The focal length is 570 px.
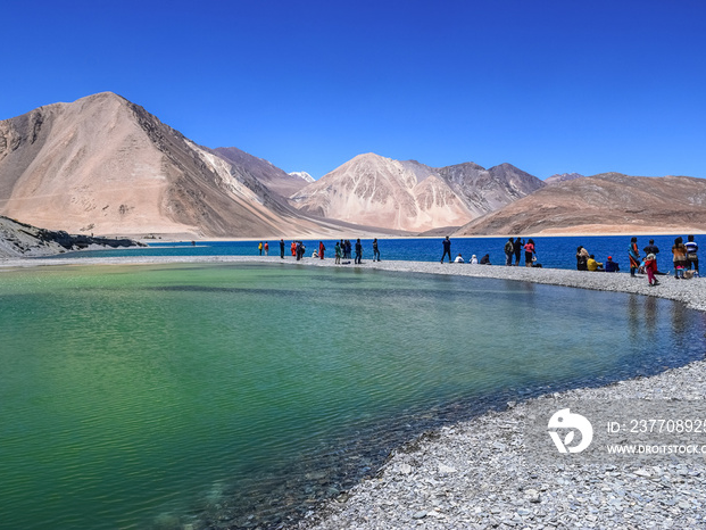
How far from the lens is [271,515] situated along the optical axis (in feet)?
20.8

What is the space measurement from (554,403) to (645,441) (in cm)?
221

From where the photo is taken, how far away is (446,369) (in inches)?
497

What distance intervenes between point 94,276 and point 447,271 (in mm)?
25029

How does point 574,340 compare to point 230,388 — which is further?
point 574,340

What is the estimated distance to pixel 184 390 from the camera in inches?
442

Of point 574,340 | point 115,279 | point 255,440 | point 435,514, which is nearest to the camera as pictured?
point 435,514

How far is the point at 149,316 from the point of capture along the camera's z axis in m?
20.7

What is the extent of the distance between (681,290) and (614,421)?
2005 cm

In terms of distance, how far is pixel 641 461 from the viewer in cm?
698

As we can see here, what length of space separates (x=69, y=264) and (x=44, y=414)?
48.7 m

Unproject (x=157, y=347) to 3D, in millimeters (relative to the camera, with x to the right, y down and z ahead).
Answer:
(-5293, 2232, 15338)

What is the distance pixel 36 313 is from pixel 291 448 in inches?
676

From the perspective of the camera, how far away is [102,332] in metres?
17.4

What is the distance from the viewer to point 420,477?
701cm

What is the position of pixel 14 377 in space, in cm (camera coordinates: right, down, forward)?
(-721, 238, 1202)

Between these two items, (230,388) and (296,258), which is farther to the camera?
(296,258)

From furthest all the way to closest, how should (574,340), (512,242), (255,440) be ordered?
(512,242) → (574,340) → (255,440)

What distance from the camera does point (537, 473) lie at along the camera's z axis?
6803mm

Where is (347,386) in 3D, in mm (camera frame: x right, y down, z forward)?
(-116, 2422, 11382)

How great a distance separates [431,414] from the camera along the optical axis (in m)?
9.60

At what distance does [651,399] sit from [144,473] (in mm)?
7972

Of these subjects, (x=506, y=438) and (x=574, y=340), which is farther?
(x=574, y=340)
